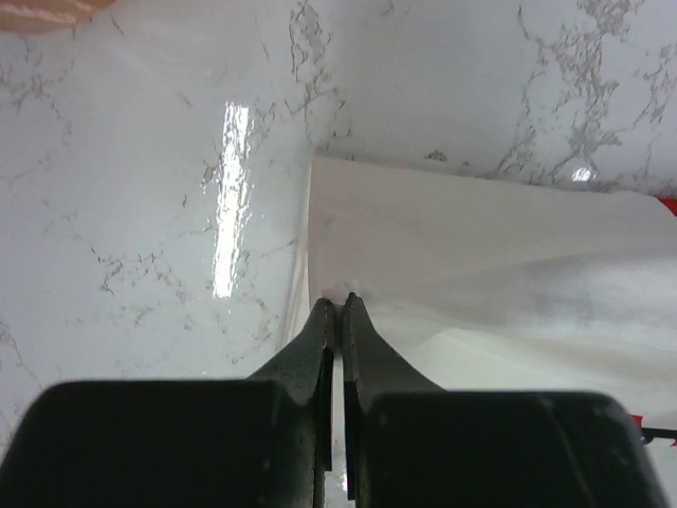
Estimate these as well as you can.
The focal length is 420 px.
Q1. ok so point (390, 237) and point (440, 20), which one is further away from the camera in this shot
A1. Point (390, 237).

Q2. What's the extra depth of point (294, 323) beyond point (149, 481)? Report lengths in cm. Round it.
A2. Approx. 25 centimetres.

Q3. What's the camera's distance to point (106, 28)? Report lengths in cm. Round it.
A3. Approx. 21 centimetres.

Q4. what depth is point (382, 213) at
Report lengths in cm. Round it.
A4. Approx. 25 centimetres.

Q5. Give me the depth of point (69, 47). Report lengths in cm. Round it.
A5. Approx. 21 centimetres.

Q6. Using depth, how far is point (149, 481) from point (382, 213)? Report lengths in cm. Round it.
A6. Approx. 23 centimetres.

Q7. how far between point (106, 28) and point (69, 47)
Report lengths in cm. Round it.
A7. Approx. 2 centimetres.

